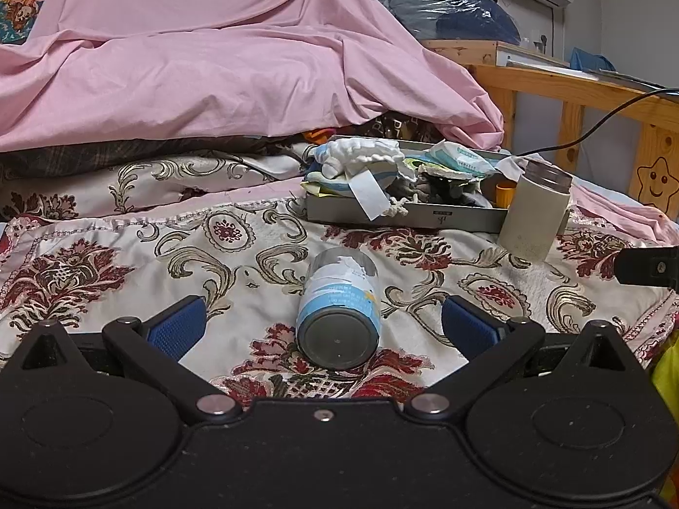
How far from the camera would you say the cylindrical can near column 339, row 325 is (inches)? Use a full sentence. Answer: The depth of the cylindrical can near column 339, row 325 is 9in.
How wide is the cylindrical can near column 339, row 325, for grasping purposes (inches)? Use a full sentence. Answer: The real-world width of the cylindrical can near column 339, row 325 is close to 2in.
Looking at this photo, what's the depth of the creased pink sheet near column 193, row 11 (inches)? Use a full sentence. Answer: The z-distance from the camera to the creased pink sheet near column 193, row 11 is 44in.
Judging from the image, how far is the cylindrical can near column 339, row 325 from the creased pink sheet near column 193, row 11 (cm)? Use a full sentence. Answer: A string stretched from the cylindrical can near column 339, row 325 to the creased pink sheet near column 193, row 11 would measure 127cm.
